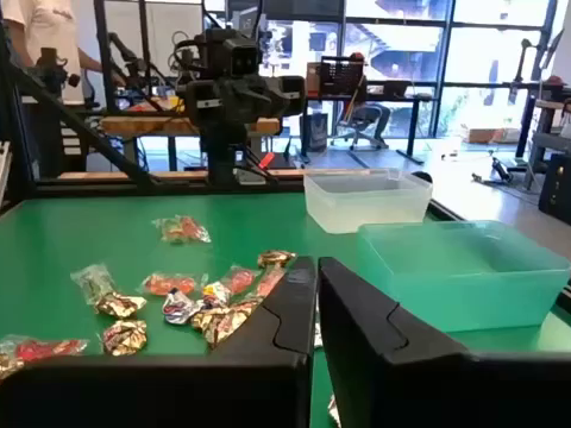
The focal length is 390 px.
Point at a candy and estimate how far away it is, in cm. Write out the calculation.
Position in the image: (124, 338)
Endpoints: (102, 338), (145, 338)
Apparent size = 145 - 102 = 43 px
Physical size ≈ 3.4 cm
Distance = focal length · physical size / apparent size = 390 · 3.4 / 43 = 30.8 cm
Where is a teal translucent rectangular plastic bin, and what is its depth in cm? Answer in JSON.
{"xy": [446, 283], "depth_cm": 34.2}
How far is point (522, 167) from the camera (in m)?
3.65
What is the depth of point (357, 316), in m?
0.07
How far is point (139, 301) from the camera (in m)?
0.39
